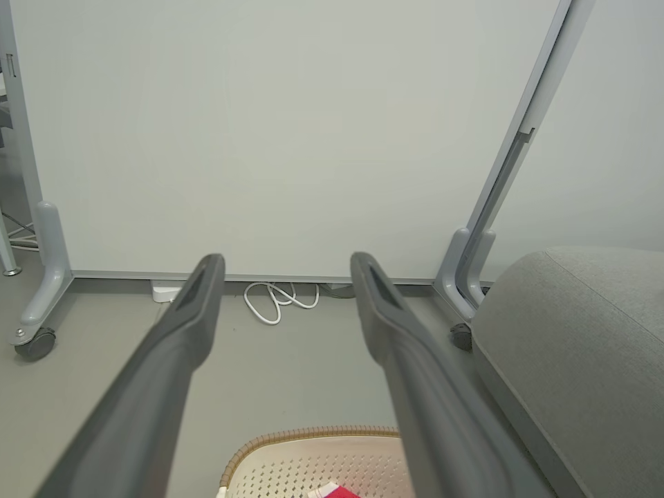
Looking through the camera, the spot at x=354, y=370 is about 73.0 cm away.
Seen from the camera, the spot at x=12, y=275 lies at a depth of 74.2 cm.
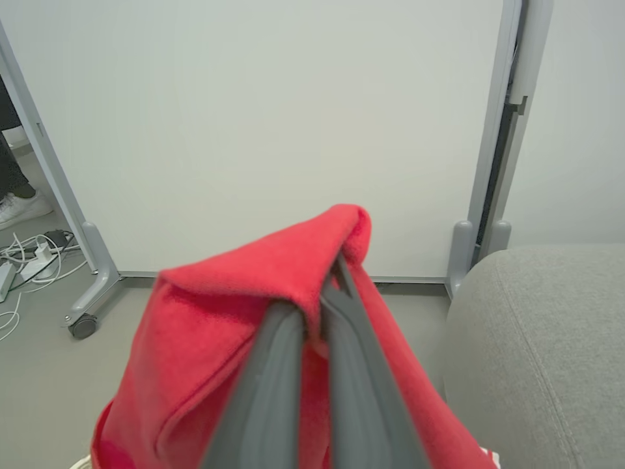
Looking through the camera, the spot at x=3, y=428 is about 61.9 cm away.
Seen from the camera, the spot at x=500, y=277 lies at a depth of 39.7 cm.
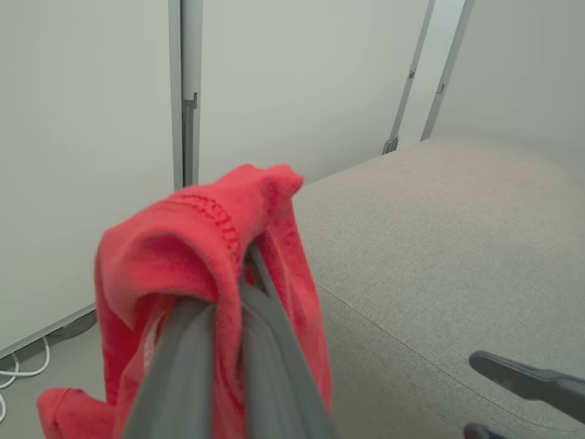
Looking through the camera, the spot at x=543, y=341 is about 43.7 cm away.
Seen from the camera, the spot at x=427, y=337 lies at a depth of 43.4 cm.
